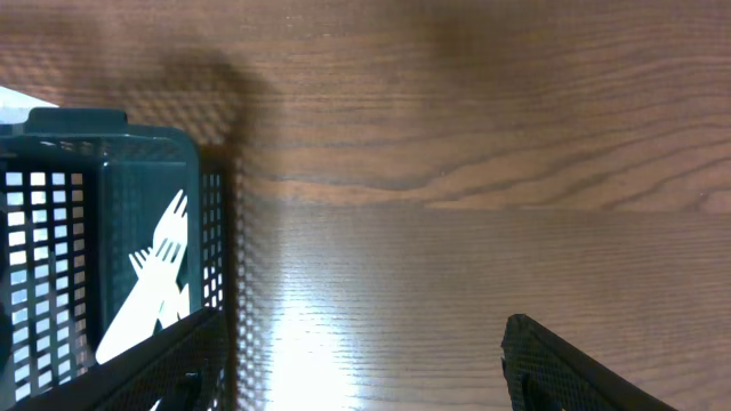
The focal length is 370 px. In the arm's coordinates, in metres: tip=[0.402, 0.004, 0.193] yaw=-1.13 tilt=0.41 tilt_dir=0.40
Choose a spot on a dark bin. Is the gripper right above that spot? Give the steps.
Dark bin: pixel (97, 170)
Spot straight below the gripper: (358, 241)
Error right in the picture ≈ -0.204 m
Error up in the picture ≈ 0.054 m
Picture right, in the arm's axes = (cos(yaw), sin(yaw)) = (cos(-1.13), sin(-1.13)) = (0.427, -0.904)
Picture up, in the arm's axes = (-sin(yaw), cos(yaw)) = (0.904, 0.427)
Move = error right × picture right + error up × picture up = -0.204 × (0.427, -0.904) + 0.054 × (0.904, 0.427) = (-0.038, 0.207) m
New position = tip + move = (0.402, 0.004) + (-0.038, 0.207) = (0.364, 0.211) m
Distance to move = √((-0.038)² + 0.207²) = 0.210 m
Lined up (within 0.02 m)? 0.210 ≥ 0.02, so no
